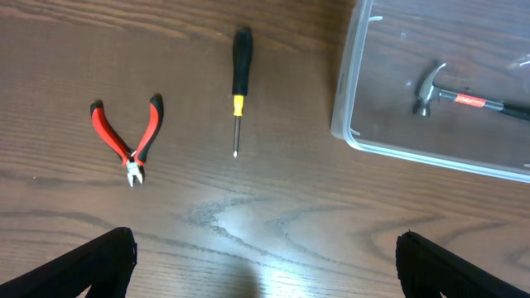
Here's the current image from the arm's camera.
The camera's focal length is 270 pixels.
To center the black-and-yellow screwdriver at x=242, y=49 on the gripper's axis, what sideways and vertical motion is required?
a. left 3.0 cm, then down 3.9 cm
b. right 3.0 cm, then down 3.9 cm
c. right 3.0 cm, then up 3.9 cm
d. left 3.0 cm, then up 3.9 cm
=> d
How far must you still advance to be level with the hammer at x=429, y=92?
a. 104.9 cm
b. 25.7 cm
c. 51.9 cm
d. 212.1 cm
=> b
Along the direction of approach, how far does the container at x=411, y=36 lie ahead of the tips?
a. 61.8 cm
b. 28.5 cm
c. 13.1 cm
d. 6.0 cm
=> b
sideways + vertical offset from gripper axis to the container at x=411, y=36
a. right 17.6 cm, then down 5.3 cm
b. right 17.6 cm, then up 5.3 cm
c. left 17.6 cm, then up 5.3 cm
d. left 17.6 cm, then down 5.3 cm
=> b
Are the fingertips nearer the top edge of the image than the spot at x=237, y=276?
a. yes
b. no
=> a
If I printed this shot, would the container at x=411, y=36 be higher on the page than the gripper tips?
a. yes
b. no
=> a
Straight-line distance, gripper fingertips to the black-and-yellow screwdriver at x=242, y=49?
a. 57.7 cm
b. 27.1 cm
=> b
